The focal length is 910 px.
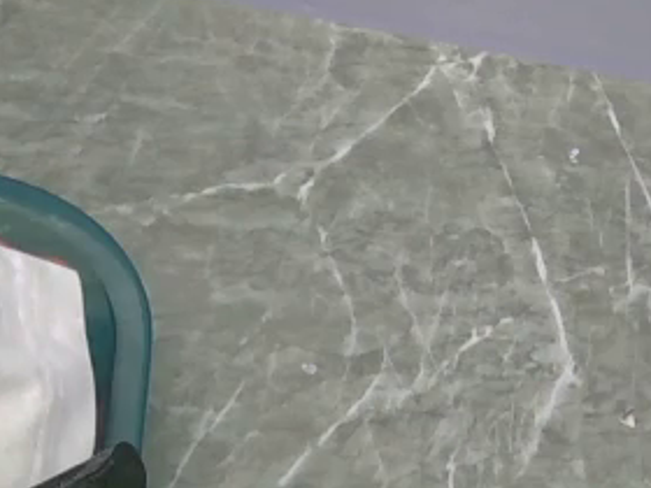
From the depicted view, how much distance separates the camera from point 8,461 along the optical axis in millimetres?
255

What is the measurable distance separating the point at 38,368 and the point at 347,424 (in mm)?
197

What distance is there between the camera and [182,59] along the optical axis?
583 mm

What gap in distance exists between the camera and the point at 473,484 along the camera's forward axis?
436 millimetres

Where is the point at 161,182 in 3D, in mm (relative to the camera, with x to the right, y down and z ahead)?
(-88, -32, 519)

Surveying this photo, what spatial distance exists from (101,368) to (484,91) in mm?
362

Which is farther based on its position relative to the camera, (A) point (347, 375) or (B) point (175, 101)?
(B) point (175, 101)

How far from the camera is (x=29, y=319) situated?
0.29m

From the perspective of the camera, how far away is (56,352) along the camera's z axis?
29.4 centimetres

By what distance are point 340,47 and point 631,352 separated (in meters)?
0.28

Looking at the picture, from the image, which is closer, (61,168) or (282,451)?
(282,451)

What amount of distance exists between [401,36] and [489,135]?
99 millimetres

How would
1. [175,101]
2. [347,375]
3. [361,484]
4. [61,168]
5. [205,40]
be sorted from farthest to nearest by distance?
[205,40] > [175,101] > [61,168] > [347,375] > [361,484]

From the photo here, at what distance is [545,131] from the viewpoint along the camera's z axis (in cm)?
61.2

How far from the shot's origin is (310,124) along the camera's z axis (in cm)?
57.1

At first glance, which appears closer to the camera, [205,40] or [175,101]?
[175,101]

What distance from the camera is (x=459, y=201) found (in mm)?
555

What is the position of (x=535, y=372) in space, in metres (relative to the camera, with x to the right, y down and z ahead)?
(0.115, 0.070, 0.486)

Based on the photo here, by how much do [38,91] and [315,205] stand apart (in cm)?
16.5

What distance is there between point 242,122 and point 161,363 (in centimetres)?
17.4

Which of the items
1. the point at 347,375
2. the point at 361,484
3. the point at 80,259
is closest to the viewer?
the point at 80,259

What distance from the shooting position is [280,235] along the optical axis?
51.2 cm

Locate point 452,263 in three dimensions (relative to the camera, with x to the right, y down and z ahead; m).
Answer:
(0.073, 0.012, 0.523)
